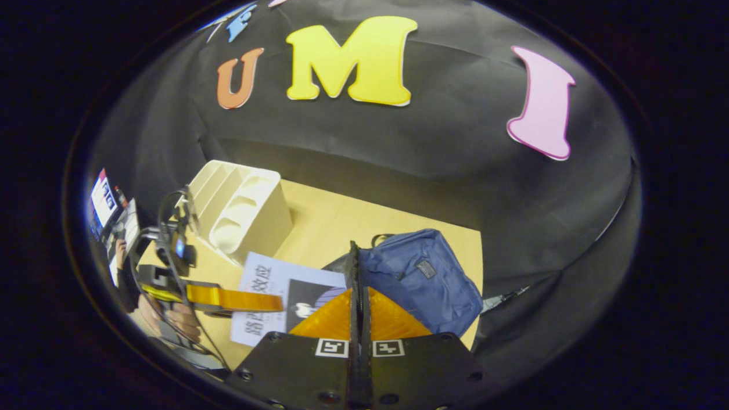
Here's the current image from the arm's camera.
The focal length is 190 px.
Please report the distance between the lens and the tabletop located at 332,223.
0.558 m
Please report the distance between the lens and the spot at pixel 435,281.
0.359 m
Please report the distance between the lens and the blue schoolbag located at 426,280.
0.362 m
